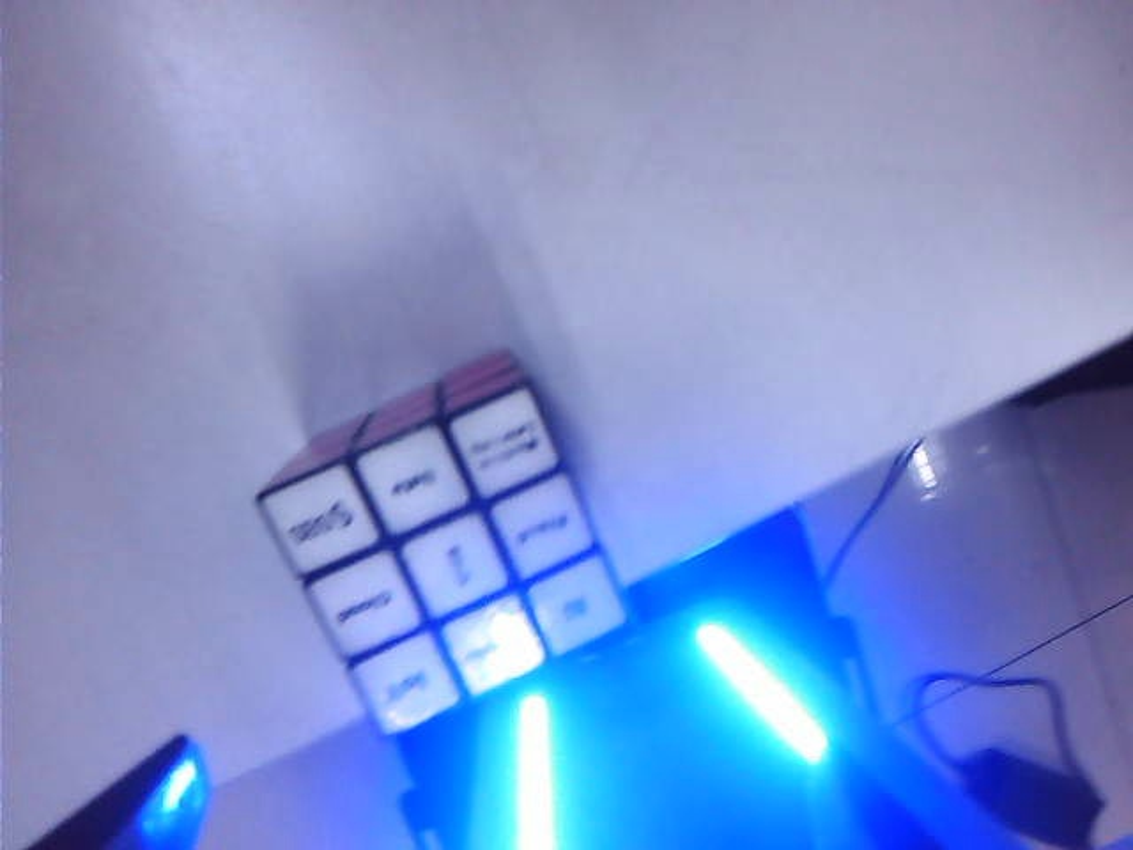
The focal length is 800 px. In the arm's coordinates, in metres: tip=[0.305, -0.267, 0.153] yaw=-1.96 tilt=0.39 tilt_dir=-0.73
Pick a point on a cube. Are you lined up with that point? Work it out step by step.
Cube: at (367, 606)
Going straight down, the gripper lands at: (488, 564)
Gap right in the picture ≈ -0.024 m
Gap up in the picture ≈ -0.009 m
Picture right, in the arm's axes = (cos(yaw), sin(yaw)) = (cos(-1.96), sin(-1.96)) = (-0.379, -0.925)
Picture up, in the arm's axes = (-sin(yaw), cos(yaw)) = (0.925, -0.379)
Move = gap right · picture right + gap up · picture up = -0.024 · (-0.379, -0.925) + (-0.009) · (0.925, -0.379) = (0.001, 0.026) m
Target = tip + move = (0.305, -0.267) + (0.001, 0.026) = (0.306, -0.241) m
Length of the move = √(0.001² + 0.026²) = 0.026 m
Lined up (within 0.02 m)? 0.026 ≥ 0.02, so no
